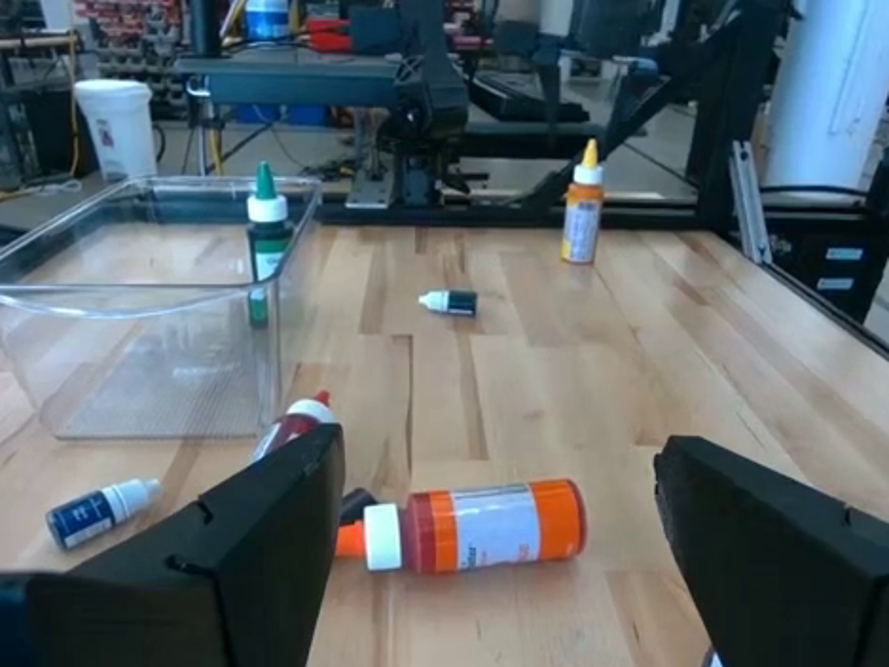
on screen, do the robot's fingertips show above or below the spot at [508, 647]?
above
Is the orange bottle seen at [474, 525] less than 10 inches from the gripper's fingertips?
yep
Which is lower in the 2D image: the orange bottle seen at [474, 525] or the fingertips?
the orange bottle seen at [474, 525]
